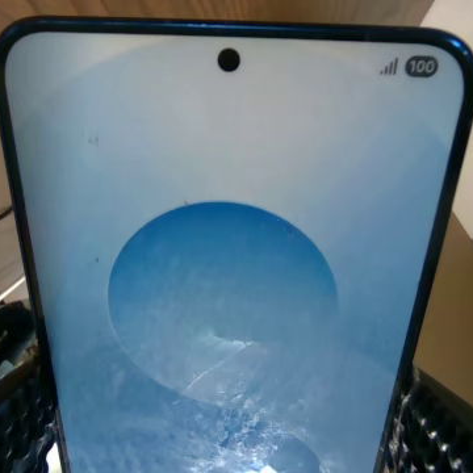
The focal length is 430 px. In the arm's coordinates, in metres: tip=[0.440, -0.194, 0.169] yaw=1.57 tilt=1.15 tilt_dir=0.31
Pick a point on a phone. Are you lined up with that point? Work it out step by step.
Phone: pixel (234, 151)
Spot straight below the gripper: (223, 388)
Offset right in the image ~ 0.027 m
Offset up in the image ~ 0.029 m
Image right, in the arm's axes = (cos(yaw), sin(yaw)) = (cos(1.57), sin(1.57)) = (0.001, 1.000)
Image up, in the arm's axes = (-sin(yaw), cos(yaw)) = (-1.000, 0.001)
Move = offset right * image right + offset up * image up = 0.027 * (0.001, 1.000) + 0.029 * (-1.000, 0.001) = (-0.029, 0.027) m
New position = tip + move = (0.440, -0.194) + (-0.029, 0.027) = (0.411, -0.167) m
Distance to move = sqrt((-0.029)**2 + 0.027**2) = 0.040 m
Lined up (within 0.02 m)? 0.040 >= 0.02, so no
